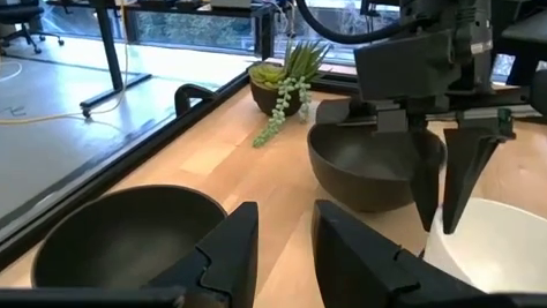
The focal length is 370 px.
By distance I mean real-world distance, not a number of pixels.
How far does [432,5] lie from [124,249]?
12.44 inches

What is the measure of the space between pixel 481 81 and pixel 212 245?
236 mm

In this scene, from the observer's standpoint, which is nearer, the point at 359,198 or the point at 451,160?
the point at 451,160

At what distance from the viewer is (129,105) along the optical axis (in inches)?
108.26

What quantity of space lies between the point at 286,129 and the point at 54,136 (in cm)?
225.8

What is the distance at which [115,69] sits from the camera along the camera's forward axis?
294.1 cm

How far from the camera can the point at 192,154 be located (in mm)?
533

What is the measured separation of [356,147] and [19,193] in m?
1.947

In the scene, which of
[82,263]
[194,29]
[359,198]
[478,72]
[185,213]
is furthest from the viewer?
[194,29]

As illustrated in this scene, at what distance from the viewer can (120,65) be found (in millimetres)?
3335

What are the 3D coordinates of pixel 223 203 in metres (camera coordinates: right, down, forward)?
(-0.060, 0.058, 0.437)

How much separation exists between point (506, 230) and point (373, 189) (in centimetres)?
11.4

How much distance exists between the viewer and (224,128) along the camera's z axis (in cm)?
60.1

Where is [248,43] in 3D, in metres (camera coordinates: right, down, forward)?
(-0.238, -1.032, 3.474)

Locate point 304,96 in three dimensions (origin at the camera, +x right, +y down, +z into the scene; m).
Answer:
(0.048, -0.094, 0.610)

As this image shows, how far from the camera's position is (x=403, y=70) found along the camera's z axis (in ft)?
0.716

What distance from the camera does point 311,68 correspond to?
615mm

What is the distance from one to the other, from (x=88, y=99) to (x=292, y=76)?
2705 mm

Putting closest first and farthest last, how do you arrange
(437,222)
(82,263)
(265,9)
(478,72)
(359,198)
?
(478,72) < (437,222) < (82,263) < (359,198) < (265,9)

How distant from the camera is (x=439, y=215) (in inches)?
10.72

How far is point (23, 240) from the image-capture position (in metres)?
0.365

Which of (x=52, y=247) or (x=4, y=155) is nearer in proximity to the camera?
(x=52, y=247)
